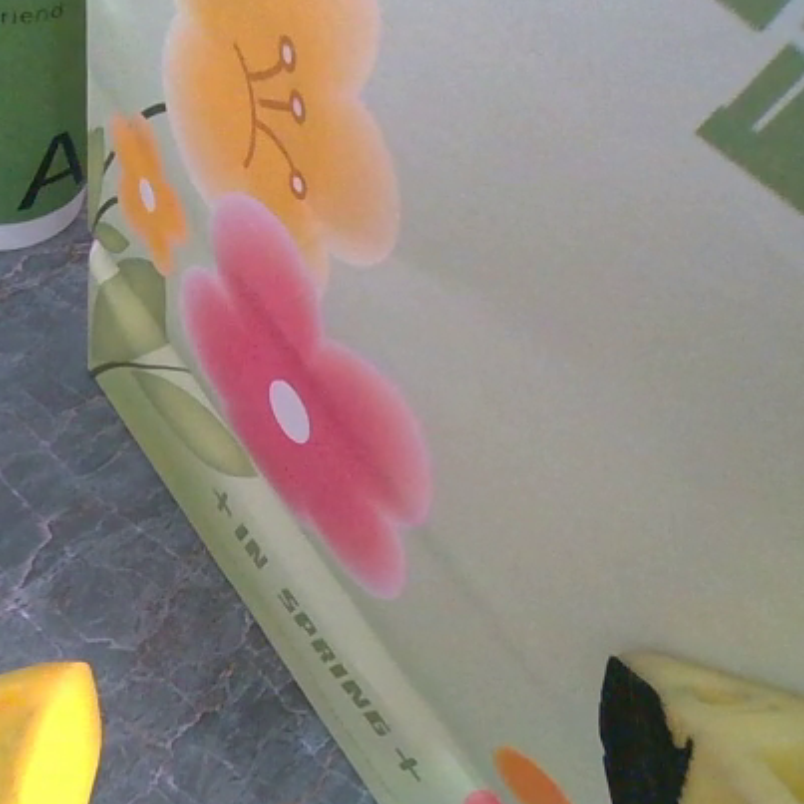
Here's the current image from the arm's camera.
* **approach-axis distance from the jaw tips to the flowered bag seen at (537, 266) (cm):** 1.0
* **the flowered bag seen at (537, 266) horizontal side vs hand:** right
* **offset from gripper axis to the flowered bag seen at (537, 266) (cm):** right: 1.9, then up: 5.0
